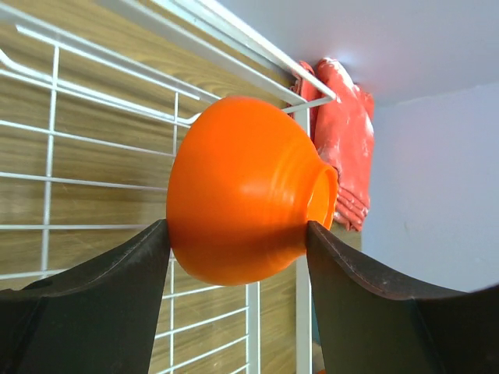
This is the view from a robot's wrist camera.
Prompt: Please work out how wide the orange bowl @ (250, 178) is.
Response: 93mm

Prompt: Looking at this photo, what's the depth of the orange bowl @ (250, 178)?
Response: 133mm

